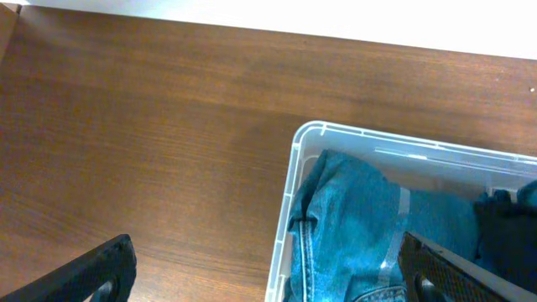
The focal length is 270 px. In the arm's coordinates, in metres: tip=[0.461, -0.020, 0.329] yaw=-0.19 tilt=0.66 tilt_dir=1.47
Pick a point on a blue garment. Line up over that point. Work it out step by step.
Blue garment: pixel (355, 210)
Spot straight below the gripper: (281, 221)
Gap right in the picture ≈ 0.087 m
Gap up in the picture ≈ 0.012 m
Picture right, in the arm's axes = (cos(yaw), sin(yaw)) = (cos(-0.19), sin(-0.19)) = (0.982, -0.189)
Picture up, in the arm's axes = (-sin(yaw), cos(yaw)) = (0.189, 0.982)
Move = gap right × picture right + gap up × picture up = 0.087 × (0.982, -0.189) + 0.012 × (0.189, 0.982) = (0.088, -0.005) m
New position = tip + move = (0.461, -0.020) + (0.088, -0.005) = (0.549, -0.025) m
Length of the move = √(0.088² + (-0.005)²) = 0.088 m
Lined up to begin with (within 0.02 m)? 0.088 ≥ 0.02, so no
